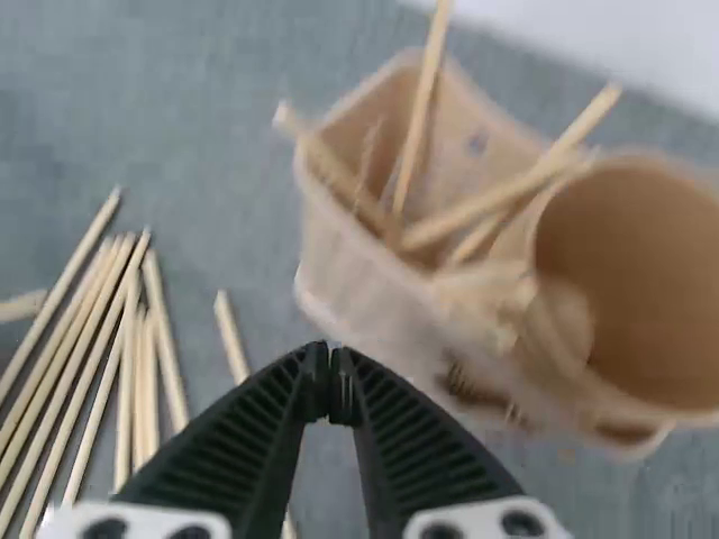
How far is pixel <174, 473> from where the picture was taken, in meters? Round it. 0.08
Under 0.1 m from the camera, pixel <82, 257>? Yes or no? No
Depth of pixel <87, 241> from the viewer, in meters? Round it. 0.30
Find the distance between pixel <157, 238> and the camera. (in meters) Round it. 0.31
What's the range from the camera to pixel <397, 18>, in meters? Round it. 0.39
what depth is pixel <132, 224> at
(in meters) Round it. 0.31
